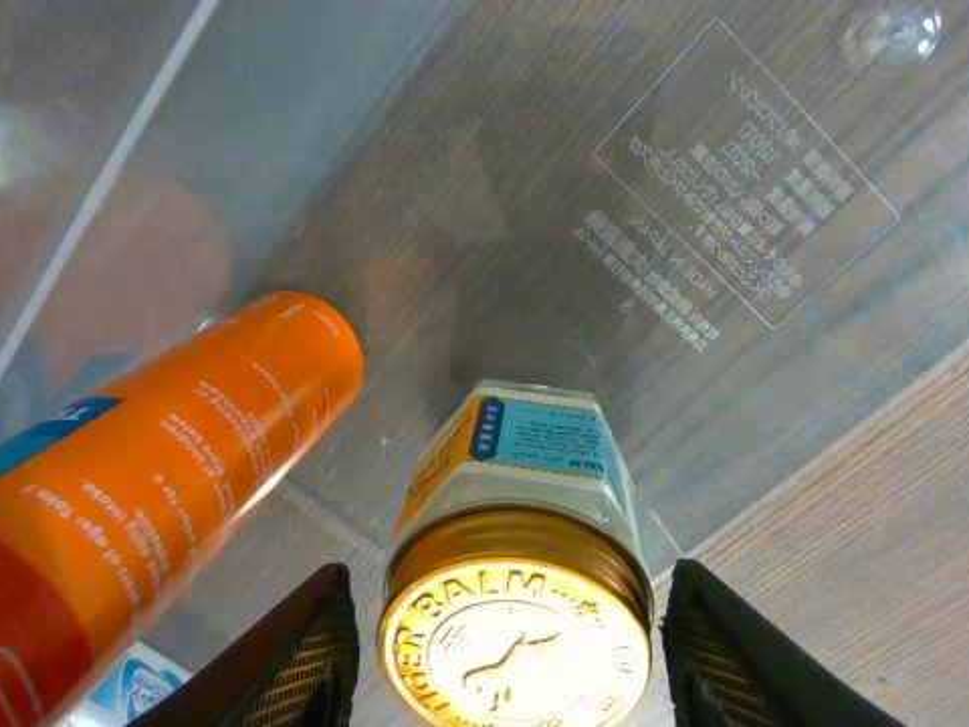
**Someone facing the camera is told to glance toward the orange-labelled bottle seen at 37,554. With 12 o'clock straight ahead, should they glance nearer 9 o'clock or 3 o'clock?**
3 o'clock

**Should a centred tool travel towards or away from the left side of the frame to grab the orange-labelled bottle seen at 37,554?**
Towards

